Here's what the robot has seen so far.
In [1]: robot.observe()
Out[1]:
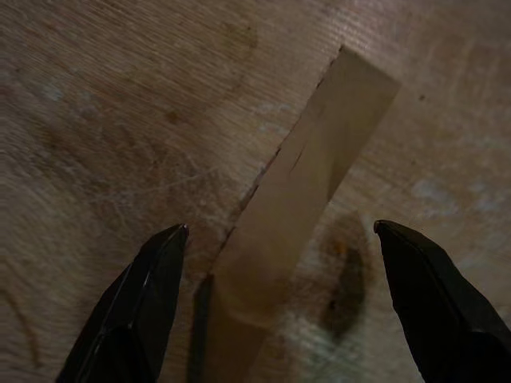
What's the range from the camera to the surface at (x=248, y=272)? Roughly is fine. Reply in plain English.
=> 4 in or so.
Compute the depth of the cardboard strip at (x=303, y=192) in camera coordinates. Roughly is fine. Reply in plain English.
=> Depth: 5 in.
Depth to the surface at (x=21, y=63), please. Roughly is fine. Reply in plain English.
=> Roughly 5 in from the viewpoint.
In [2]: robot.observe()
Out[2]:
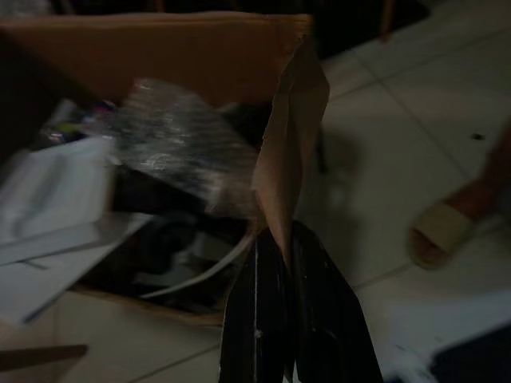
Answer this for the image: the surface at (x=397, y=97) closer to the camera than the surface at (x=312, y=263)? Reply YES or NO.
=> NO
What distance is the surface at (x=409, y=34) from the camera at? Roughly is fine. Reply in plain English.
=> About 38 in.
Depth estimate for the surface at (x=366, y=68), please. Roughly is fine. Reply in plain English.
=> Maybe 37 in.
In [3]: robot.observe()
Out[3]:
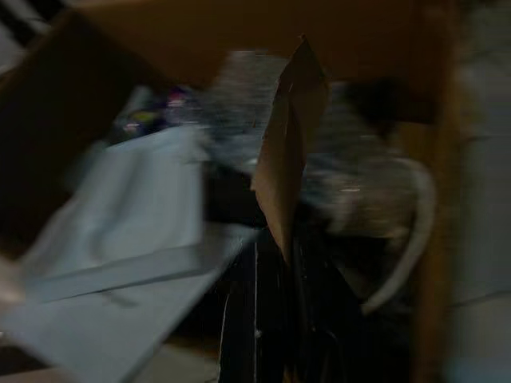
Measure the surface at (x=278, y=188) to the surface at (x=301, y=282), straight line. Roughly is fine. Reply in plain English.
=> About 1 in, straight-line.
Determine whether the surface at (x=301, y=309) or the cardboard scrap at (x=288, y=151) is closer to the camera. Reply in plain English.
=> Should be the surface at (x=301, y=309).
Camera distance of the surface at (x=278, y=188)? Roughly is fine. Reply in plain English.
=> That's 3 in.
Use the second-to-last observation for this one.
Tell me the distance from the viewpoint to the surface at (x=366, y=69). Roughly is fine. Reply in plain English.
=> Roughly 37 in.
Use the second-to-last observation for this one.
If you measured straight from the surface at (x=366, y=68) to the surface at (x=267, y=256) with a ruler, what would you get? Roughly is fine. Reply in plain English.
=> The distance is about 38 in.
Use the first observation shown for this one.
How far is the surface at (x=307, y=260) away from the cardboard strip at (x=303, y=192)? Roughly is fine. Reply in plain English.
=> Close to 1 in.
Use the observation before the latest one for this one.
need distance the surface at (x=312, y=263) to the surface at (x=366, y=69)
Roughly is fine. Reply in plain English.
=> It comes to 38 in.
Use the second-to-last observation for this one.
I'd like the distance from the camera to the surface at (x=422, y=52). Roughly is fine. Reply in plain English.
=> It's 36 in away.
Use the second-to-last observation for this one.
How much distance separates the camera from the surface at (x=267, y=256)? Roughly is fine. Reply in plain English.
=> Depth: 3 in.
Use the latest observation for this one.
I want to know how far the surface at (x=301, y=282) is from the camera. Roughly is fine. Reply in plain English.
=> 3 in from the camera.
